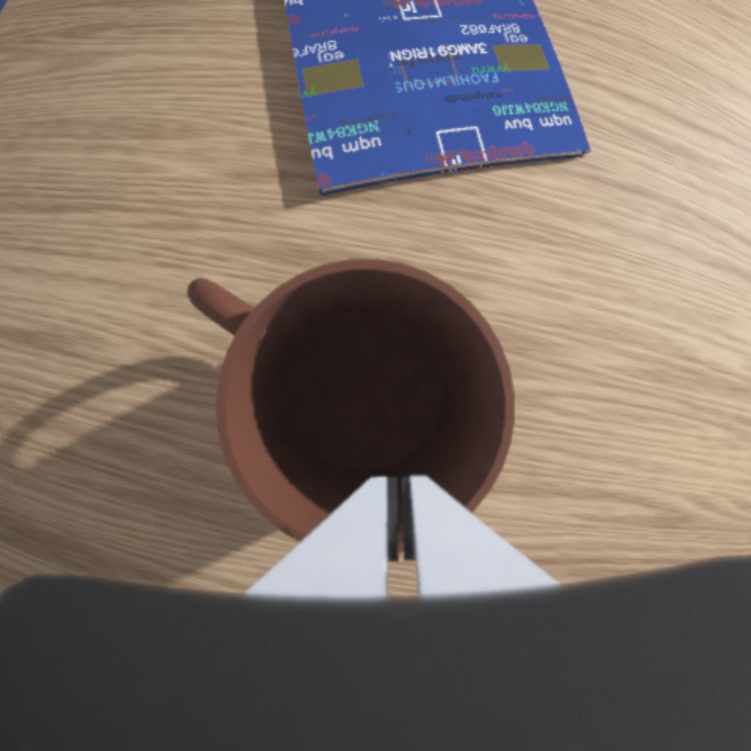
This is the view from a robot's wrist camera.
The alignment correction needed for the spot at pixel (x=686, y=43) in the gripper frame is 21.8 cm to the right and 22.7 cm up.
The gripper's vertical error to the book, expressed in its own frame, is 14.6 cm up.
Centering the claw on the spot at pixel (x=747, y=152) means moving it 25.6 cm to the right and 14.1 cm up.
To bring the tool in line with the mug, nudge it left.
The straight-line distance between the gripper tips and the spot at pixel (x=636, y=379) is 20.0 cm.
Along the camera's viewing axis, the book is 23.7 cm out.
